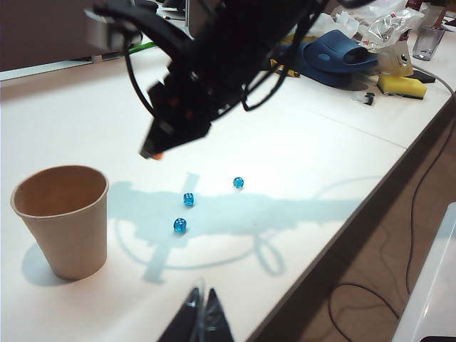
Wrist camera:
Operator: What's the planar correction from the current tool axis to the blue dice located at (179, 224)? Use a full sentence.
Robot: To center the blue dice located at (179, 224) on the tool axis, the gripper moves 2 inches left and 6 inches down.
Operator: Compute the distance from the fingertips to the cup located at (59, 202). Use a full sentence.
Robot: The distance separating the cup located at (59, 202) from the fingertips is 11 inches.
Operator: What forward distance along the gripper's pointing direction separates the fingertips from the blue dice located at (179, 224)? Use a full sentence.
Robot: In the pointing direction, the distance still to close between the jaws and the blue dice located at (179, 224) is 9 inches.
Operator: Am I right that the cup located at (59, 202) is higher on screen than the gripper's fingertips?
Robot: Yes.
